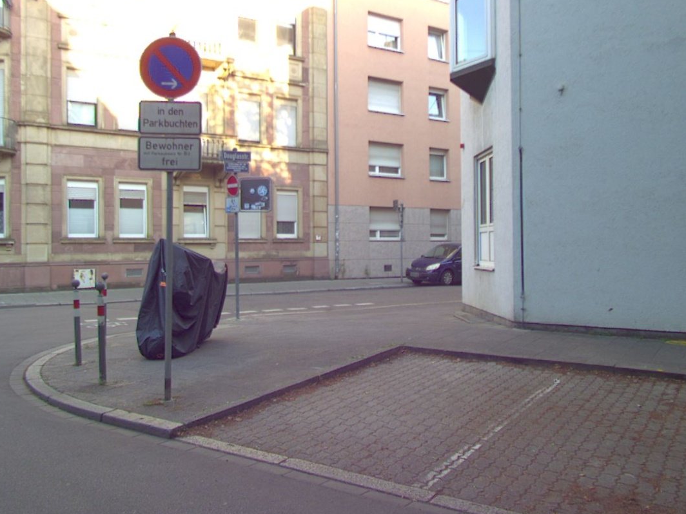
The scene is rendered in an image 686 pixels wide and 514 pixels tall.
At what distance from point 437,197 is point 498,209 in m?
18.7

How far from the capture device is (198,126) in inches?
230

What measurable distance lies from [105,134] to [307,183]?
8167 millimetres

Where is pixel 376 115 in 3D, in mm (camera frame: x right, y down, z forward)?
(1410, -5882, 27448)

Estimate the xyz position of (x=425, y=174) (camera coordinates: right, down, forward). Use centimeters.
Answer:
(370, -360, 2920)

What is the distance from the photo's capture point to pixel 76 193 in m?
20.4

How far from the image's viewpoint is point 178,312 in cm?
838

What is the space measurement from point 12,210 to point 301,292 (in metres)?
9.62

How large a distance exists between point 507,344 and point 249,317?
7291mm

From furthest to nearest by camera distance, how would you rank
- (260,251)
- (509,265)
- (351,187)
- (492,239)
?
(351,187), (260,251), (492,239), (509,265)

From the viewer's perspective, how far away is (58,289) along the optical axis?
65.0 feet

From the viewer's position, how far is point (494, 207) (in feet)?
37.0

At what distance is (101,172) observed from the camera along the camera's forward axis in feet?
68.1

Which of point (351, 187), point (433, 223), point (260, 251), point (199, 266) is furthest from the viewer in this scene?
point (433, 223)

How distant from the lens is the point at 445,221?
30.3 metres

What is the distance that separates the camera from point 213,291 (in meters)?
9.29

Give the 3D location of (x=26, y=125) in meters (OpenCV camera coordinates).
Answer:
(-9.78, -3.93, 19.15)

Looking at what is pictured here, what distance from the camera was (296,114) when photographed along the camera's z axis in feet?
83.2

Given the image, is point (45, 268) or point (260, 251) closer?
point (45, 268)

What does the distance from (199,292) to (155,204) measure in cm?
1403

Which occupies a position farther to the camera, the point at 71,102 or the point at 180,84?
the point at 71,102

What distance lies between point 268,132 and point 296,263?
5.06 m
